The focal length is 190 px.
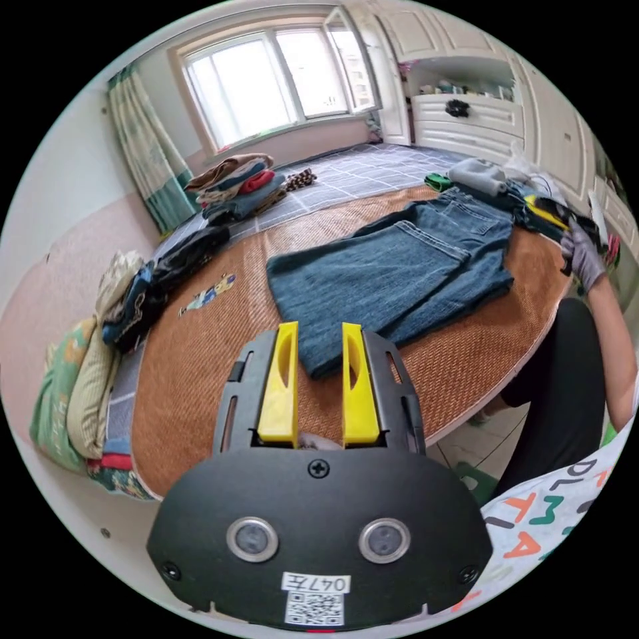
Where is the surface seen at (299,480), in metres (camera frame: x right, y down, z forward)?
(-0.006, 0.047, 0.045)

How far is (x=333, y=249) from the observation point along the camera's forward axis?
1.638 ft

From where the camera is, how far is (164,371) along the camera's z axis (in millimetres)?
407

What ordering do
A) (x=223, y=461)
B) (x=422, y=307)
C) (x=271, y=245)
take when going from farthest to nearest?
(x=271, y=245) → (x=422, y=307) → (x=223, y=461)

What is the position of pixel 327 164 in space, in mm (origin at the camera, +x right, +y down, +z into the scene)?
(73, -1677, 1545)

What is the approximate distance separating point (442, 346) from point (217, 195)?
1.246 m

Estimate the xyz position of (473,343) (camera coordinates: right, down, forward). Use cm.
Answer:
(27.3, 3.4, 26.9)

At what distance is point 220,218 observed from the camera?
0.929m

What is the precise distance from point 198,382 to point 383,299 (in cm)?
43.3

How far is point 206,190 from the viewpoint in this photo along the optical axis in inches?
33.64

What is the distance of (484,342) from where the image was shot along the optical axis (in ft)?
0.864

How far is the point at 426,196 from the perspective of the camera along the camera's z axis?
2.169 feet

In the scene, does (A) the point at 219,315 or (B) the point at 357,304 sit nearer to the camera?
(B) the point at 357,304

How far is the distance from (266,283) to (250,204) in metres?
0.654

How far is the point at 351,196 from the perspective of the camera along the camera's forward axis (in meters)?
0.798

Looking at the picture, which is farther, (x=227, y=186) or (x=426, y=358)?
(x=227, y=186)

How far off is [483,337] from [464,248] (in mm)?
247

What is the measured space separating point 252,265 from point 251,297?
0.516ft

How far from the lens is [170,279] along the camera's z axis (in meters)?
0.593

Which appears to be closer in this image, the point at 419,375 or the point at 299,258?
the point at 419,375

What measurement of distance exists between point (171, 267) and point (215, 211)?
54.8 centimetres

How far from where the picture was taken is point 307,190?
102.1cm

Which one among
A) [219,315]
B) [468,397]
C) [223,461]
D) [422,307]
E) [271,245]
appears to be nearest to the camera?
[223,461]
